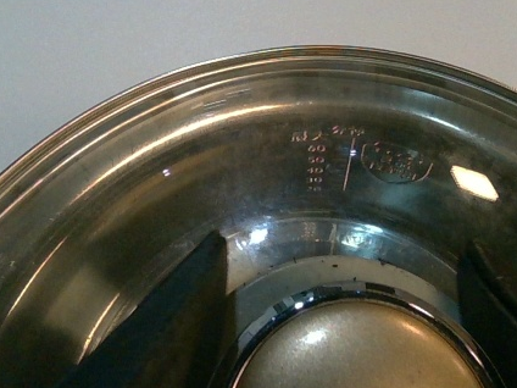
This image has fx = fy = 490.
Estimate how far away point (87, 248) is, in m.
0.158
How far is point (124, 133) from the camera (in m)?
0.160
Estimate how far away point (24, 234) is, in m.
0.143
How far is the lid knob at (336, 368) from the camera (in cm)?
8.0
